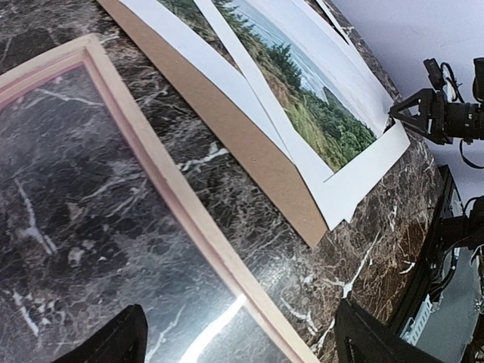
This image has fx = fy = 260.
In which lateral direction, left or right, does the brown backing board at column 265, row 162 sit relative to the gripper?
Right.

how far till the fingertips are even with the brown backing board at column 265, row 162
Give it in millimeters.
184 mm.

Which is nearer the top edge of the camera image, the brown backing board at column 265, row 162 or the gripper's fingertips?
The brown backing board at column 265, row 162.

